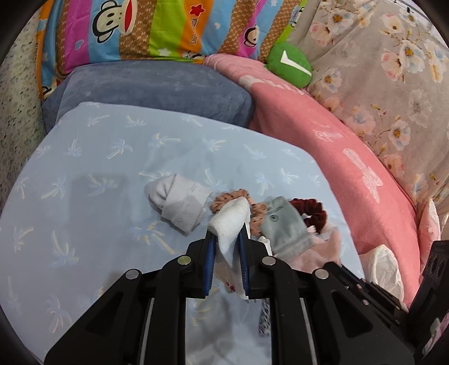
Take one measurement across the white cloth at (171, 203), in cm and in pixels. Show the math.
Actual size ≈ 5.3 cm
Edge pixels: (162, 217), (189, 180)
Size in the image = √((189 - 162)² + (217 - 180)²) = 46 px
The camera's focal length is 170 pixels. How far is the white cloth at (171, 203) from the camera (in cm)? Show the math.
Depth = focal length × actual size / size in the image = 170 × 5.3 / 46 = 19.6 cm
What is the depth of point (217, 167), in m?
0.286
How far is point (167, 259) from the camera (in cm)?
16.7
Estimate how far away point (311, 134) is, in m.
0.494
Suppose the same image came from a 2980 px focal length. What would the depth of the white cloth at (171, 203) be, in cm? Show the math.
Depth = focal length × actual size / size in the image = 2980 × 5.3 / 46 = 343.3 cm
